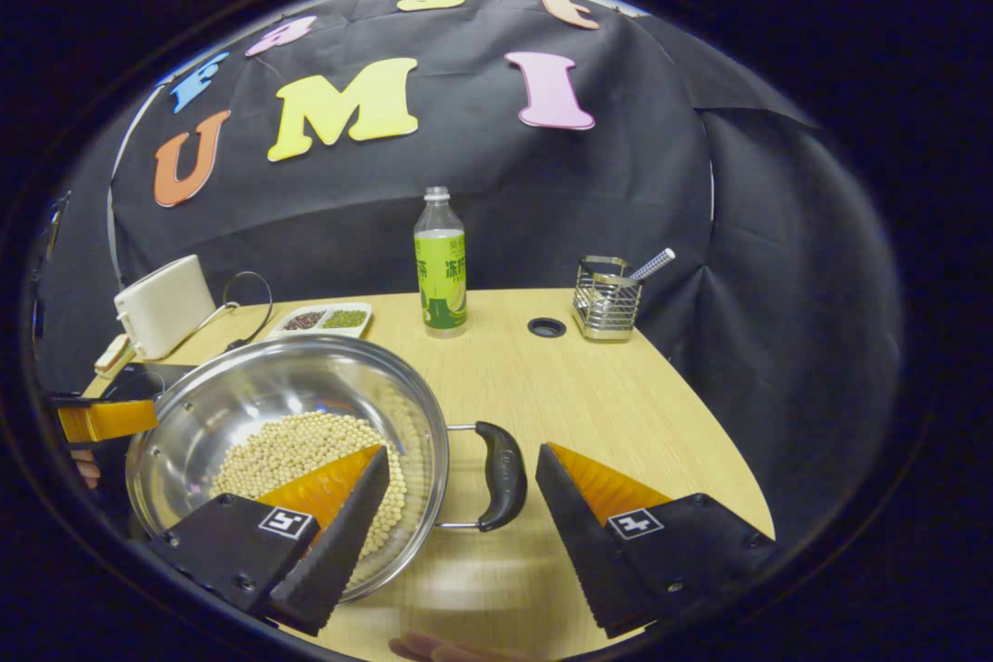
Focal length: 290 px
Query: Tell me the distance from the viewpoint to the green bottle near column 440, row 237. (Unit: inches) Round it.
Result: 13in.
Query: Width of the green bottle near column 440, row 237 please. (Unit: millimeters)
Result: 59mm.
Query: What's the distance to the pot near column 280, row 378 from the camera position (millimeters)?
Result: 252mm.
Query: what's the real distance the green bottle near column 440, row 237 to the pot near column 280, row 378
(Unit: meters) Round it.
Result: 0.25m.
